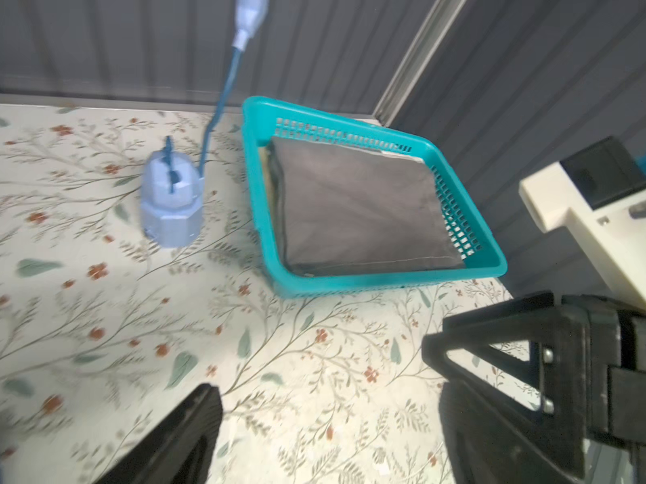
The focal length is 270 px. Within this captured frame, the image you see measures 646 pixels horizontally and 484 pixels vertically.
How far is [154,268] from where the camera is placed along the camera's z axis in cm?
29.7

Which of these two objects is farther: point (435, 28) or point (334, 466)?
point (435, 28)

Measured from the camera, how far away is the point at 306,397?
28.9 centimetres

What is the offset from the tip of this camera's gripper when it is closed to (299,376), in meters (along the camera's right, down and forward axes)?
(-0.027, 0.088, 0.201)

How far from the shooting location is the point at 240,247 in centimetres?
35.2

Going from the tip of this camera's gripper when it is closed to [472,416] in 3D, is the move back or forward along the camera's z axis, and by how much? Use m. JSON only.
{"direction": "back", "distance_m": 0.021}

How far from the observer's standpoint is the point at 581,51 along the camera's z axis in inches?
16.60

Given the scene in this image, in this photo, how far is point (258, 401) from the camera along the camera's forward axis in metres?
0.270

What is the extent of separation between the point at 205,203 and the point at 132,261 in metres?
0.111

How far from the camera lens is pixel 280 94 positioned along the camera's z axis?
0.551 m

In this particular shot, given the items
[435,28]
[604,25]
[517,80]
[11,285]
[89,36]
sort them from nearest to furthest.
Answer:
[11,285], [89,36], [604,25], [517,80], [435,28]

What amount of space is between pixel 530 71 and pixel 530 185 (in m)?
0.484

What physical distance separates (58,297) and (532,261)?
0.715 metres

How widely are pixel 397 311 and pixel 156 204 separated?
0.326 m

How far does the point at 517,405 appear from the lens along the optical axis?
0.126 metres

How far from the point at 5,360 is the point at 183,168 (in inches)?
7.81

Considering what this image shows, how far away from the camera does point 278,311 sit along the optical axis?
32.6 centimetres

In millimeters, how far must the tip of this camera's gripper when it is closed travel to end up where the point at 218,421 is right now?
40

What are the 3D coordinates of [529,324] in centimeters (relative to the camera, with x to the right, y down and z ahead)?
(9.5, 3.6, 12.4)

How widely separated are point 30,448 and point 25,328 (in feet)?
0.291

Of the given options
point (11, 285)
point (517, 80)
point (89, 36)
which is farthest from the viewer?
point (517, 80)

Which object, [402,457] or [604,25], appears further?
[604,25]

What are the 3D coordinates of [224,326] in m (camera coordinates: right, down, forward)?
(-0.106, 0.085, 0.294)

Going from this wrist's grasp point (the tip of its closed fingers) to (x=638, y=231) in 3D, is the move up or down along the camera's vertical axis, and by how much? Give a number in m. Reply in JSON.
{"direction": "up", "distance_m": 0.055}

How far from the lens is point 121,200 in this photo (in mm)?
324

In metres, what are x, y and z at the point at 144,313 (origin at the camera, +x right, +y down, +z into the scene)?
(-0.177, 0.067, 0.272)

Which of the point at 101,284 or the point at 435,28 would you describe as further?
the point at 435,28
